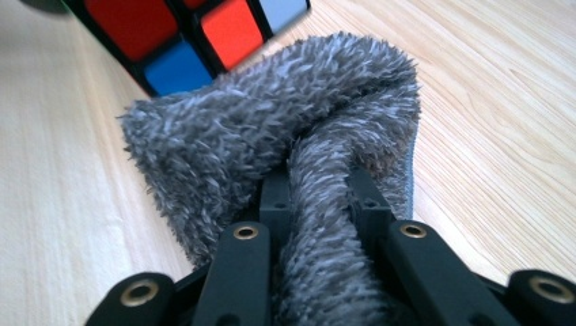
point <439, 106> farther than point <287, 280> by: 16 cm
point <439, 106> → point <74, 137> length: 27 cm
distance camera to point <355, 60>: 10 cm
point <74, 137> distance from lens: 20 cm
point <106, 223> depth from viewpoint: 17 cm
